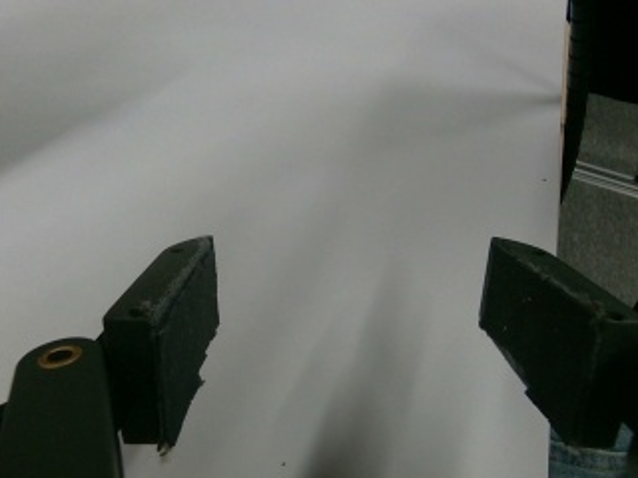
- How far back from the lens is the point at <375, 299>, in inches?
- The depth is 6.5 inches.
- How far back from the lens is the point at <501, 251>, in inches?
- The depth is 3.7 inches.
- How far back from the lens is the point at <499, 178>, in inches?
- The depth is 8.4 inches.
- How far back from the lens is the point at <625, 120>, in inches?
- The depth is 52.8 inches.
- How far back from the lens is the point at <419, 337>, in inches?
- The depth is 6.2 inches.
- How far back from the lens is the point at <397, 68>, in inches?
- The depth is 10.8 inches.
